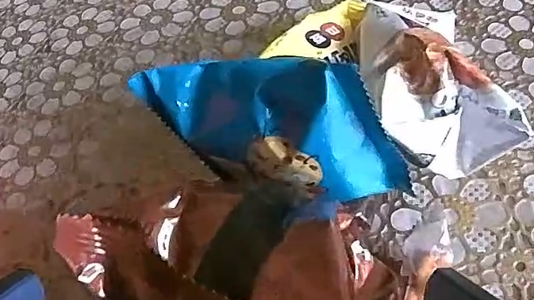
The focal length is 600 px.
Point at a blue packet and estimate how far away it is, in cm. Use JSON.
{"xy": [291, 121], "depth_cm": 17.7}
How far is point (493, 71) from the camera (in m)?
0.254
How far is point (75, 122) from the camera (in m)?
0.300
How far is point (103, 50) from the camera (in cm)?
33.2
